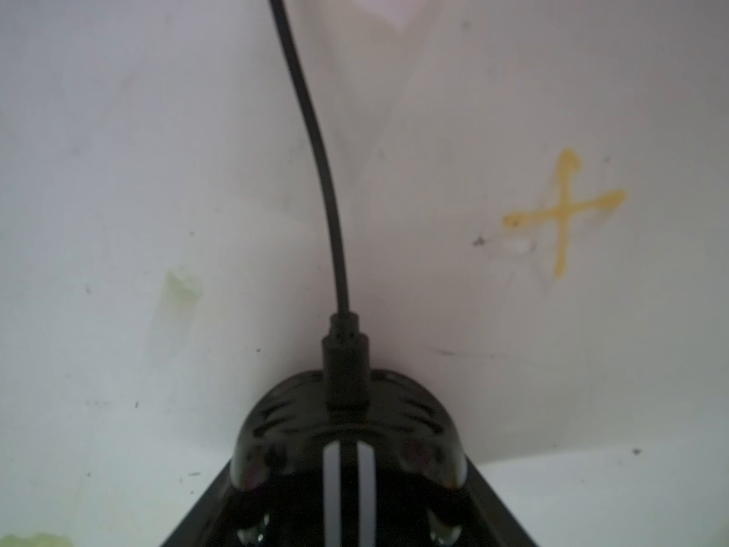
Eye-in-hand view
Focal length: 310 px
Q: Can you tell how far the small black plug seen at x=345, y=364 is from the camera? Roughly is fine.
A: 7 cm
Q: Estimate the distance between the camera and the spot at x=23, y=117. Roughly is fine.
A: 7 cm
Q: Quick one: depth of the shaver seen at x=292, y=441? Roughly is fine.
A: 7 cm
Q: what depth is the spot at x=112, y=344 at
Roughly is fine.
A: 8 cm
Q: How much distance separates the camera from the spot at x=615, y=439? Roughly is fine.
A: 10 cm
